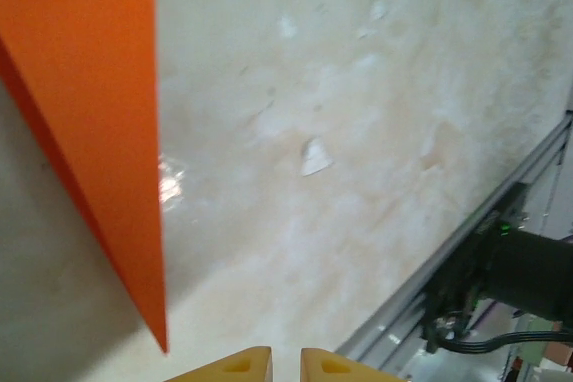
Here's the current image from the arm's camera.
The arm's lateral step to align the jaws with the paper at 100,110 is 3.6 centimeters to the left.
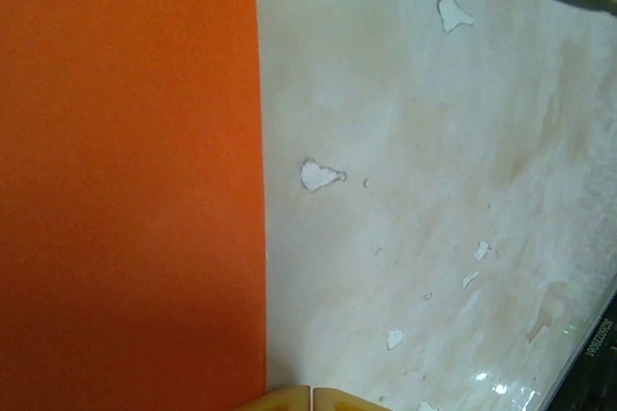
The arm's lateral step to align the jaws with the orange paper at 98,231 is 2.7 centimeters to the left.
